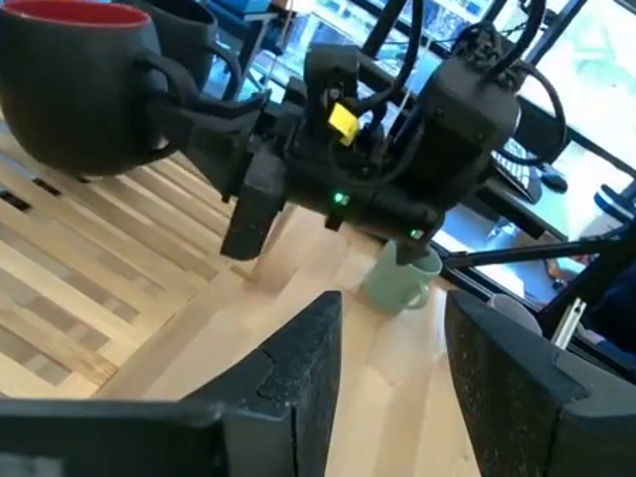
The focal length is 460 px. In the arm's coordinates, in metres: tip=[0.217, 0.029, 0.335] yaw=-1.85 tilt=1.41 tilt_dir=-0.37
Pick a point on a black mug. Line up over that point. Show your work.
Black mug: pixel (81, 67)
Where the gripper would land: below the picture
Error right in the picture ≈ -0.166 m
Error up in the picture ≈ 0.215 m
Picture right, in the arm's axes = (cos(yaw), sin(yaw)) = (cos(-1.85), sin(-1.85)) = (-0.276, -0.961)
Picture up, in the arm's axes = (-sin(yaw), cos(yaw)) = (0.961, -0.276)
Move = error right × picture right + error up × picture up = -0.166 × (-0.276, -0.961) + 0.215 × (0.961, -0.276) = (0.252, 0.100) m
Target = tip + move = (0.217, 0.029) + (0.252, 0.100) = (0.469, 0.129) m
Length of the move = √(0.252² + 0.100²) = 0.271 m
Lined up already (within 0.02 m)? 0.271 ≥ 0.02, so no
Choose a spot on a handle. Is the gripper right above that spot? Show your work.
Handle: pixel (150, 61)
Where the gripper would land: below the picture
Error right in the picture ≈ -0.133 m
Error up in the picture ≈ 0.231 m
Picture right, in the arm's axes = (cos(yaw), sin(yaw)) = (cos(-1.85), sin(-1.85)) = (-0.276, -0.961)
Picture up, in the arm's axes = (-sin(yaw), cos(yaw)) = (0.961, -0.276)
Move = error right × picture right + error up × picture up = -0.133 × (-0.276, -0.961) + 0.231 × (0.961, -0.276) = (0.259, 0.064) m
Target = tip + move = (0.217, 0.029) + (0.259, 0.064) = (0.476, 0.093) m
Length of the move = √(0.259² + 0.064²) = 0.267 m
Lined up (within 0.02 m)? 0.267 ≥ 0.02, so no
